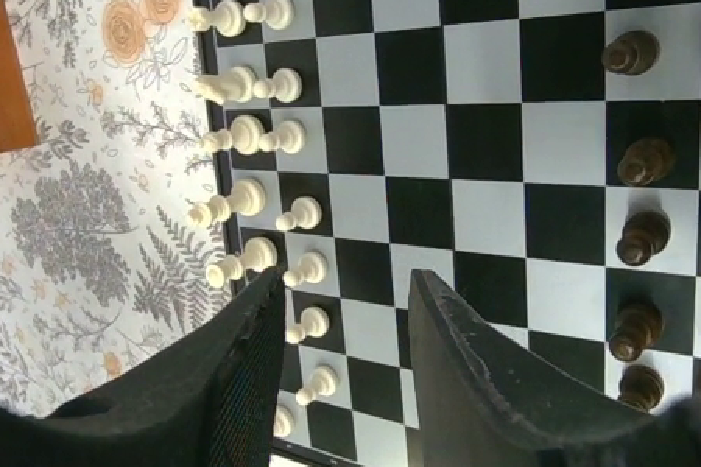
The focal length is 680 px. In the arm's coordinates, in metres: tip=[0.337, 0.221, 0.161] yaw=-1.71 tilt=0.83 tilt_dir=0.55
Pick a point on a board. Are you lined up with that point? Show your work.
Board: at (463, 109)
Where the gripper would land if it went straight down: (556, 171)
Error right in the image ≈ -0.039 m
Error up in the image ≈ 0.021 m
Image right, in the arm's axes = (cos(yaw), sin(yaw)) = (cos(-1.71), sin(-1.71)) = (-0.139, -0.990)
Image up, in the arm's axes = (-sin(yaw), cos(yaw)) = (0.990, -0.139)
Move = error right × image right + error up × image up = -0.039 × (-0.139, -0.990) + 0.021 × (0.990, -0.139) = (0.026, 0.036) m
Goal = tip + move = (0.337, 0.221) + (0.026, 0.036) = (0.363, 0.257) m
Length of the move = √(0.026² + 0.036²) = 0.044 m
Lined up (within 0.02 m)? 0.044 ≥ 0.02, so no
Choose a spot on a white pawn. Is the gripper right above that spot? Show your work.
White pawn: at (310, 268)
Where the gripper would land if it went straight down: (556, 171)
Error right in the image ≈ -0.115 m
Error up in the image ≈ -0.061 m
Image right, in the arm's axes = (cos(yaw), sin(yaw)) = (cos(-1.71), sin(-1.71)) = (-0.139, -0.990)
Image up, in the arm's axes = (-sin(yaw), cos(yaw)) = (0.990, -0.139)
Move = error right × image right + error up × image up = -0.115 × (-0.139, -0.990) + (-0.061) × (0.990, -0.139) = (-0.044, 0.122) m
Goal = tip + move = (0.337, 0.221) + (-0.044, 0.122) = (0.293, 0.343) m
Length of the move = √((-0.044)² + 0.122²) = 0.130 m
Lined up (within 0.02 m)? 0.130 ≥ 0.02, so no
